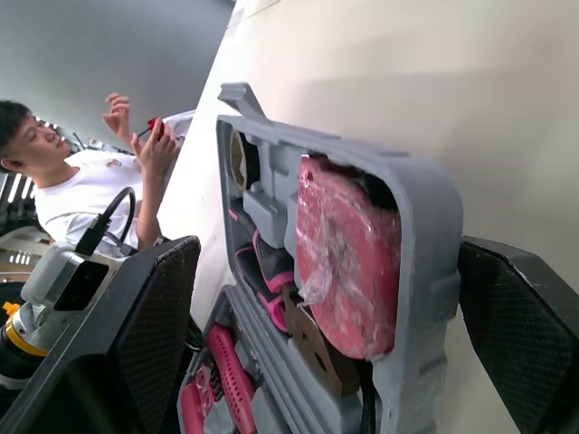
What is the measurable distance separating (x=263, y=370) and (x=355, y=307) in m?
0.133

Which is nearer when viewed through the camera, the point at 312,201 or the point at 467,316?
the point at 467,316

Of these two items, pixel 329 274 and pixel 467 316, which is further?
pixel 329 274

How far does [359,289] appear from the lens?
0.303 feet

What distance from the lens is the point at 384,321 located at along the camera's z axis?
3.46 inches

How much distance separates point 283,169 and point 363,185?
8.5cm

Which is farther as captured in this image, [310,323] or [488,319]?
[310,323]

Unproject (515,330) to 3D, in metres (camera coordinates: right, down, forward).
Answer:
(0.044, 0.022, 0.068)

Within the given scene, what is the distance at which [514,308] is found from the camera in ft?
0.223

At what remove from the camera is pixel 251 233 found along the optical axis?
0.684ft

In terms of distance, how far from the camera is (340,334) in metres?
0.104

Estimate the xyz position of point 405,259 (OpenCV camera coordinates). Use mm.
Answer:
(26, 9, 79)

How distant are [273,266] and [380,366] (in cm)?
8.8

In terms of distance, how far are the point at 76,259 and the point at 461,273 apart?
0.270 m

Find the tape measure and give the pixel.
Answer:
(347, 262)

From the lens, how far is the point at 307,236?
4.64 inches

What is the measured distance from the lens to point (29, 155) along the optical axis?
3.077 ft

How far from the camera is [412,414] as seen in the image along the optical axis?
95mm

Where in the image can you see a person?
(73, 180)
